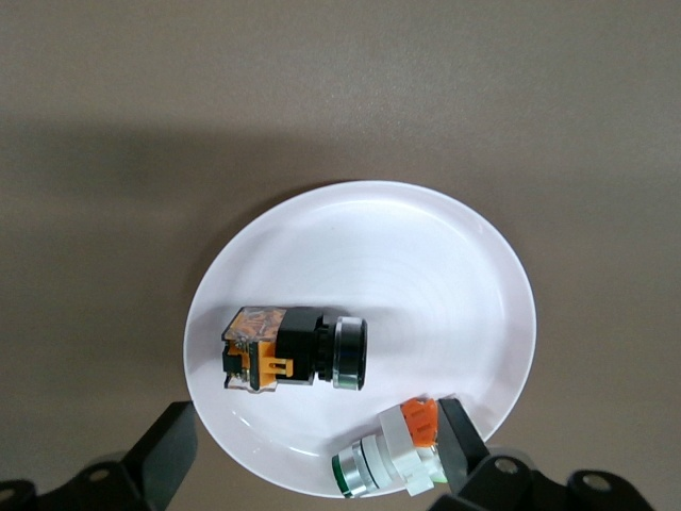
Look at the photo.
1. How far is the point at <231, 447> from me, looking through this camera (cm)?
Around 22.3 centimetres.
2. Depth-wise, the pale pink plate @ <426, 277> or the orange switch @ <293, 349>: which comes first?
Closer: the orange switch
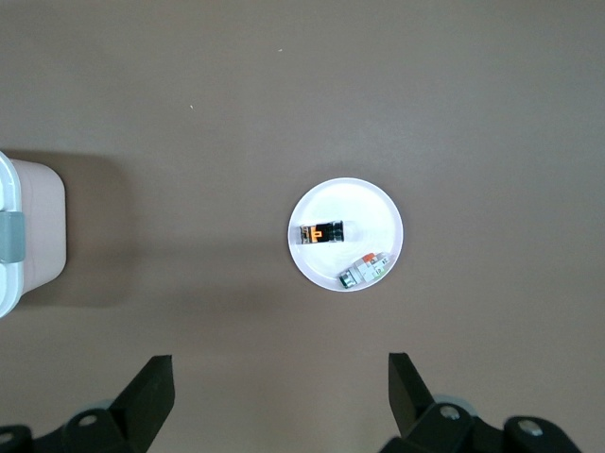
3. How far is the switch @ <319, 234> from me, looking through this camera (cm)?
Around 56.5 centimetres.
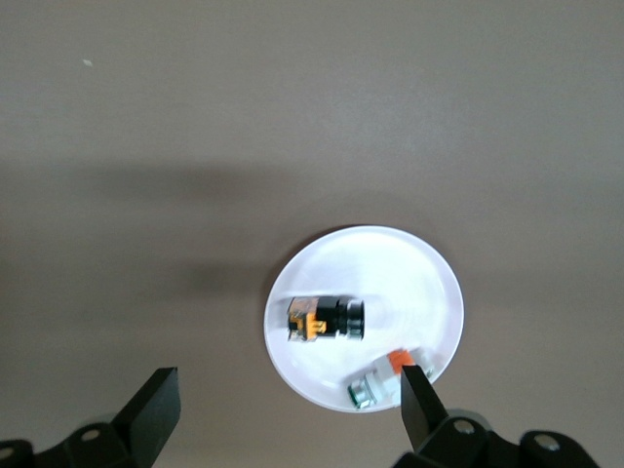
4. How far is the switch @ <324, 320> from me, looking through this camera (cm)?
Around 32.1 centimetres.
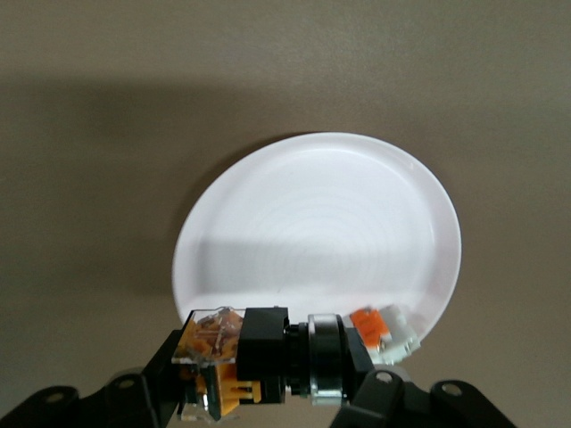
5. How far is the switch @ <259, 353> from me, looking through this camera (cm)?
Around 12.3 centimetres.
